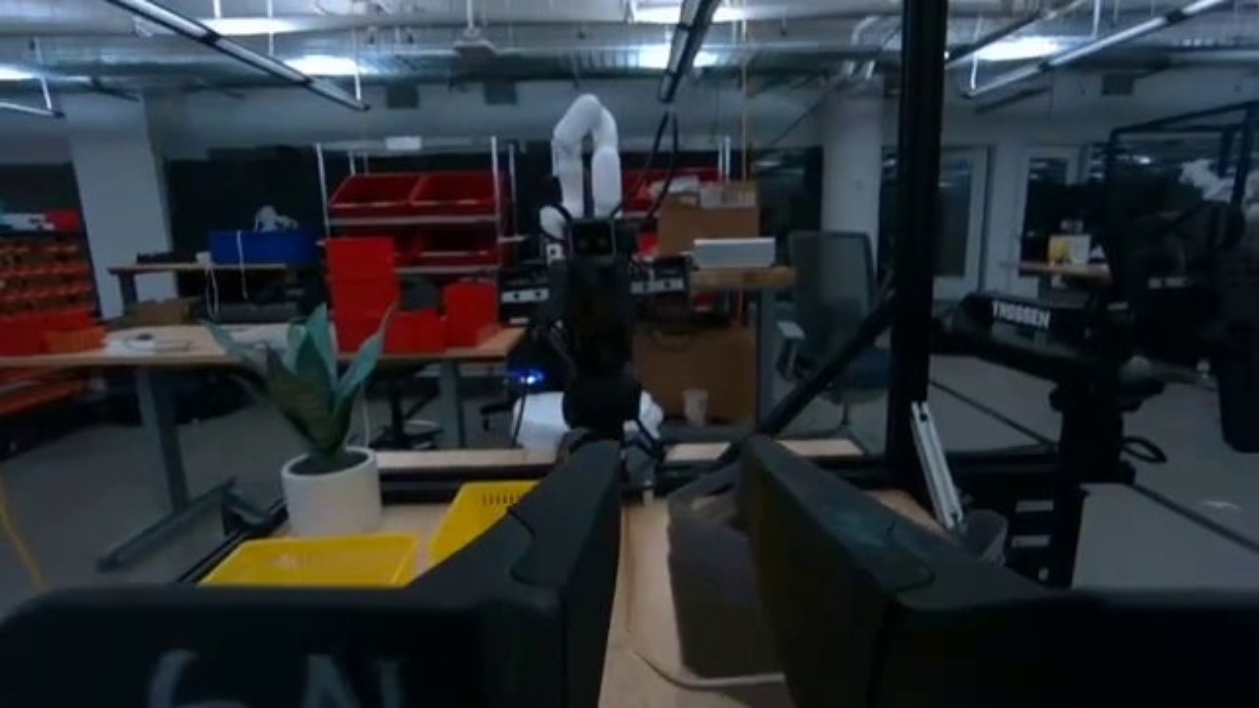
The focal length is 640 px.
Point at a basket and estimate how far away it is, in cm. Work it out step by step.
Position in the image: (351, 561)
Edge pixels: (223, 561), (418, 561)
Apparent size = 418 - 223 = 195 px
Physical size: about 17.2 cm
Distance from the camera = focal length * physical size / apparent size = 640 * 17.2 / 195 = 56.5 cm
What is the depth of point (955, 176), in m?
4.91
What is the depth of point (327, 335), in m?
0.70
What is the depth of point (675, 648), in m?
0.51
